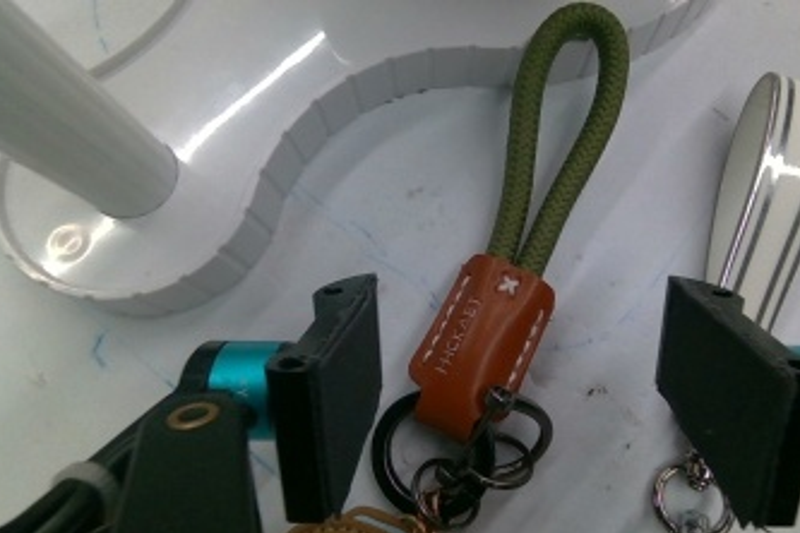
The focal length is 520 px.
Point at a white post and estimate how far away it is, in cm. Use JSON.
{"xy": [42, 114], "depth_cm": 8.3}
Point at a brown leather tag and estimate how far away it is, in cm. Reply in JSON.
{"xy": [472, 356], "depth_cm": 10.9}
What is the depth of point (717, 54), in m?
0.146
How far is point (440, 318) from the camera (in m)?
0.115
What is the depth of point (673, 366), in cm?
9.2
